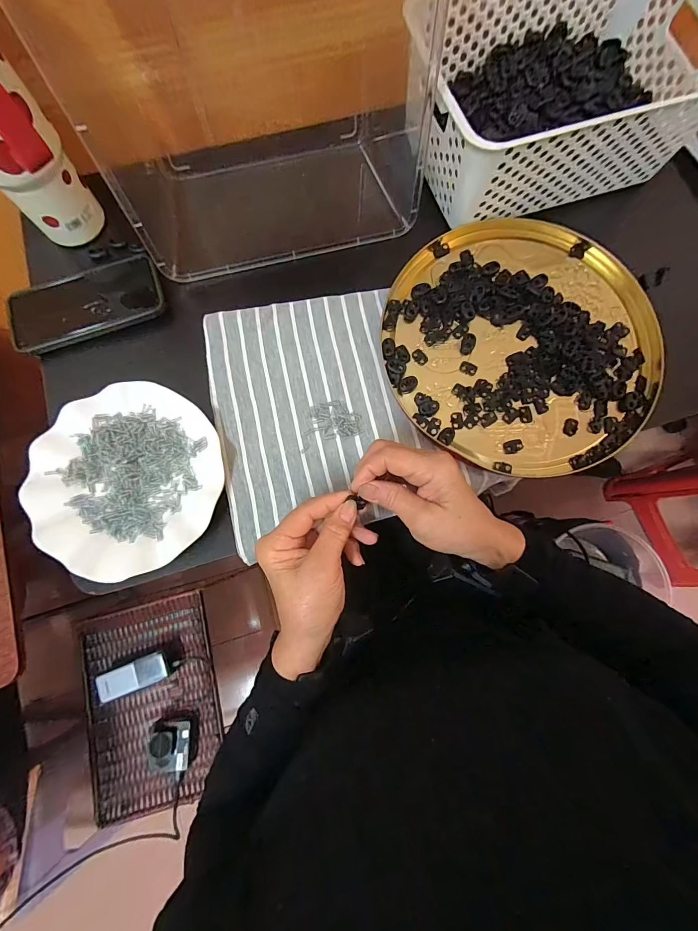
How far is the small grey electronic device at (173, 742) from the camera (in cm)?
68.2
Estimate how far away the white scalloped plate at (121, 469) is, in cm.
35.7
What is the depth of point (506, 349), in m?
0.393
